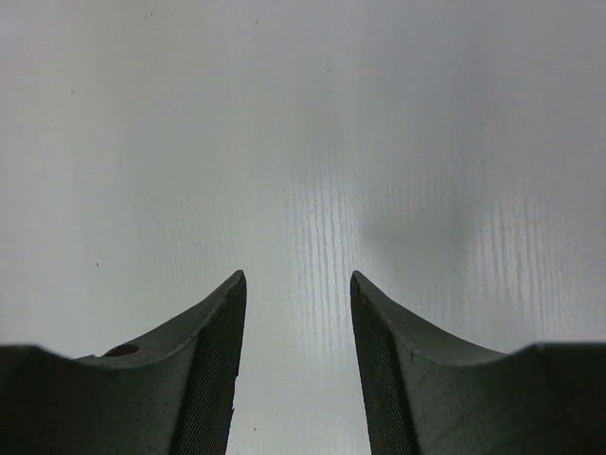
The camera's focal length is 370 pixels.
Q1. How much distance separates the camera from point (x=383, y=330) in meters?
A1. It's 0.088m away.

Q2. What depth does the camera see point (x=439, y=55) at in meters?
A2. 0.178m.

Q3. I want to know how far point (x=210, y=108) is from the camera. Give it in meters.
A3. I'd estimate 0.236m.

